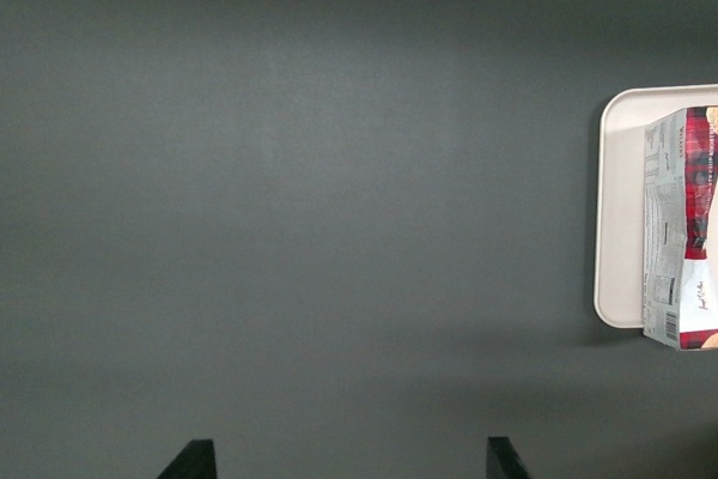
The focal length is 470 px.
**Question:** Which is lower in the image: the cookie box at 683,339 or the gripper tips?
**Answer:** The gripper tips

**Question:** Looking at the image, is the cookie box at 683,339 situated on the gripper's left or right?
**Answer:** Right

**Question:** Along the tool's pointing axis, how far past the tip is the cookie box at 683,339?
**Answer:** 30.2 cm

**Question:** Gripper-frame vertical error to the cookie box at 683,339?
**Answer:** 4.8 cm down

